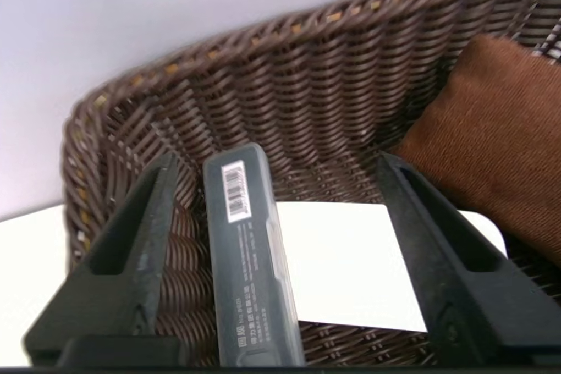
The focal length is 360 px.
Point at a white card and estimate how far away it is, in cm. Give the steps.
Location: (347, 264)
Edge pixels: (339, 203), (362, 325)
Apparent size = √((362 - 339)² + (325 - 203)²) = 124 px
True size ≈ 5.9 cm
Distance from the camera = focal length × true size / apparent size = 360 × 5.9 / 124 = 17.1 cm
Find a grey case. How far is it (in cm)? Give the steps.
Location: (248, 264)
Edge pixels: (211, 264), (284, 253)
Apparent size = √((284 - 211)² + (264 - 253)²) = 74 px
True size ≈ 3.5 cm
Distance from the camera = focal length × true size / apparent size = 360 × 3.5 / 74 = 17.0 cm
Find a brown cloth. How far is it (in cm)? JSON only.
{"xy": [512, 143], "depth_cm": 16.3}
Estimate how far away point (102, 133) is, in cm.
15.5
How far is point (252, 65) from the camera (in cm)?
16.8
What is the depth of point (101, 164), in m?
0.15
